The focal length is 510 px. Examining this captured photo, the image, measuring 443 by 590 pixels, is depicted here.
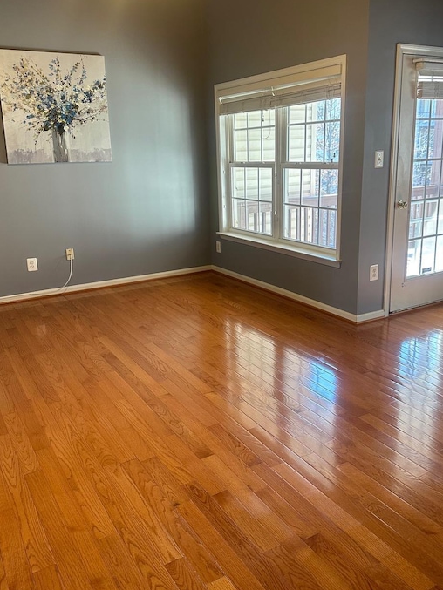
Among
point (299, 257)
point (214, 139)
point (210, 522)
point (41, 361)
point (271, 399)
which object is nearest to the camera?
point (210, 522)

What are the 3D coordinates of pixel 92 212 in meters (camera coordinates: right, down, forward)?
(-1.26, -0.81, 4.96)

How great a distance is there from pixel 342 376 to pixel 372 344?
0.56 m

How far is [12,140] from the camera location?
4424 millimetres

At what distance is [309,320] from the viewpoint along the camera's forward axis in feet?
13.2

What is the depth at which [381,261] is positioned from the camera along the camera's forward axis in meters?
3.90

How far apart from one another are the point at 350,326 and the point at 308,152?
1.48 m

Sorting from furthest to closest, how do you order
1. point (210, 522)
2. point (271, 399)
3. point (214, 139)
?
1. point (214, 139)
2. point (271, 399)
3. point (210, 522)

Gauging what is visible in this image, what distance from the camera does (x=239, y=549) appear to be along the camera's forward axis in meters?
1.80

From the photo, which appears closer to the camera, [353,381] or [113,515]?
[113,515]

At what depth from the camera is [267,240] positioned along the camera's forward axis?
4882 mm

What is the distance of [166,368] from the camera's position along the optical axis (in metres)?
3.27

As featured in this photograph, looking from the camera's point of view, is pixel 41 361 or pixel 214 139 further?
pixel 214 139

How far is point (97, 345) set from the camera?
3.67 m

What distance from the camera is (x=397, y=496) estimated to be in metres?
2.04

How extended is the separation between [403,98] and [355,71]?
16.7 inches

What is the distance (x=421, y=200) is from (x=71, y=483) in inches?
127

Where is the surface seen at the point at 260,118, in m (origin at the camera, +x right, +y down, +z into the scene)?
(0.36, -1.64, 4.70)

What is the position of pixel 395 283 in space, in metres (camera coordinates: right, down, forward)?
(1.37, -0.09, 4.01)

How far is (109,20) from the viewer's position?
4.66 meters

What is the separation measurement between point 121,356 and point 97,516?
61.2 inches

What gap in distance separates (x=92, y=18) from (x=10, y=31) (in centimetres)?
75

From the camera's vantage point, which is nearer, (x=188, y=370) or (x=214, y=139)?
(x=188, y=370)
